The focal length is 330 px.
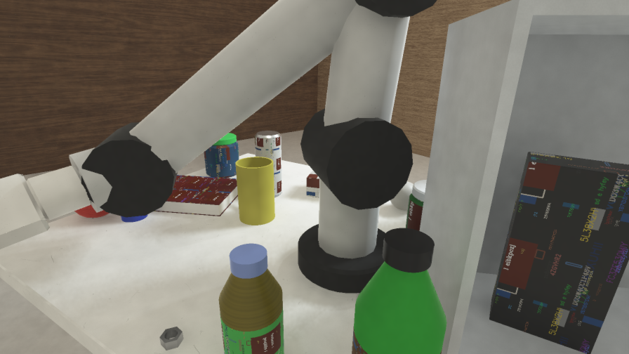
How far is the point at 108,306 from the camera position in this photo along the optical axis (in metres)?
0.395

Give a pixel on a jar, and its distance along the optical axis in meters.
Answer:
(222, 157), 0.779 meters

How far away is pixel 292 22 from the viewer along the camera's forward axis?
35.1 cm

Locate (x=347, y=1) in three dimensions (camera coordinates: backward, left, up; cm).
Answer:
(-33.9, -3.4, 18.1)

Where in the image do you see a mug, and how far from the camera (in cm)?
(255,190), 56.2 cm

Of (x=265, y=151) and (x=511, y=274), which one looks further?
(x=265, y=151)

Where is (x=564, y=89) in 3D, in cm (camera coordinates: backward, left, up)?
(-36.0, -27.2, 9.5)

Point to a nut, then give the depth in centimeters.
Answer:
(170, 334), 35.1 centimeters

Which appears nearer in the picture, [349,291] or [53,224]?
[349,291]

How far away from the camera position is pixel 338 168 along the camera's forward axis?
0.363 metres

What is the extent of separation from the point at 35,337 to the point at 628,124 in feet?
5.435

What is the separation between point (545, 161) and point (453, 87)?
0.109 meters

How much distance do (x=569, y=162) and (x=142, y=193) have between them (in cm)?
48.1

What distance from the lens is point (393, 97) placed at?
1.267ft

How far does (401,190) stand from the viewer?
623 millimetres

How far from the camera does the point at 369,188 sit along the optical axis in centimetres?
38.3

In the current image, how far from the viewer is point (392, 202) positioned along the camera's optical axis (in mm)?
639

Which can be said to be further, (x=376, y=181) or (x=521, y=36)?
(x=376, y=181)

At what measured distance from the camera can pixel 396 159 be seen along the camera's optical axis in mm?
380

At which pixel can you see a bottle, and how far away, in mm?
(251,305), 258 mm

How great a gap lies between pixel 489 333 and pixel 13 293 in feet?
5.804
